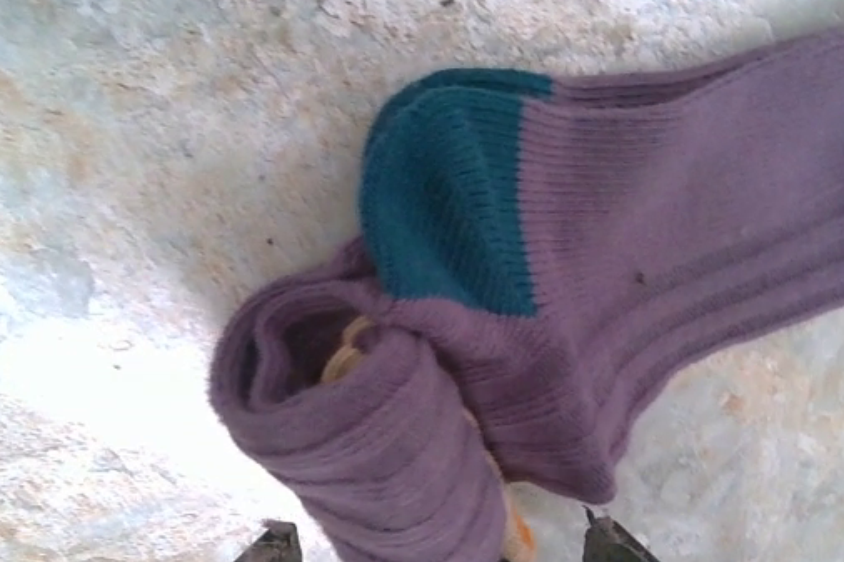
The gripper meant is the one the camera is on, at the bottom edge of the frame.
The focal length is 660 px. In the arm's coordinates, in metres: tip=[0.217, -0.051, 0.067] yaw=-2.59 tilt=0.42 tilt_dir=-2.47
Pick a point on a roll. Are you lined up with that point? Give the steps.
Roll: at (394, 462)
Where the gripper would land: (387, 465)
Gap right in the picture ≈ 0.001 m
Gap up in the picture ≈ 0.000 m
Picture right, in the arm's axes = (cos(yaw), sin(yaw)) = (cos(-2.59), sin(-2.59)) = (-0.852, -0.524)
Picture up, in the arm's axes = (-sin(yaw), cos(yaw)) = (0.524, -0.852)
Move = gap right × picture right + gap up × picture up = 0.001 × (-0.852, -0.524) + 0.000 × (0.524, -0.852) = (-0.001, -0.001) m
New position = tip + move = (0.217, -0.051) + (-0.001, -0.001) = (0.216, -0.052) m
Length of the move = √((-0.001)² + (-0.001)²) = 0.001 m
Lined up (within 0.02 m)? 0.001 < 0.02, so yes
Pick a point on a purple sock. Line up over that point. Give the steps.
Purple sock: at (689, 244)
Where the gripper would land: (387, 465)
Gap right in the picture ≈ 0.091 m
Gap up in the picture ≈ 0.020 m
Picture right, in the arm's axes = (cos(yaw), sin(yaw)) = (cos(-2.59), sin(-2.59)) = (-0.852, -0.524)
Picture up, in the arm's axes = (-sin(yaw), cos(yaw)) = (0.524, -0.852)
Move = gap right × picture right + gap up × picture up = 0.091 × (-0.852, -0.524) + 0.020 × (0.524, -0.852) = (-0.067, -0.065) m
New position = tip + move = (0.217, -0.051) + (-0.067, -0.065) = (0.150, -0.116) m
Length of the move = √((-0.067)² + (-0.065)²) = 0.093 m
Already lined up (within 0.02 m)? 0.093 ≥ 0.02, so no
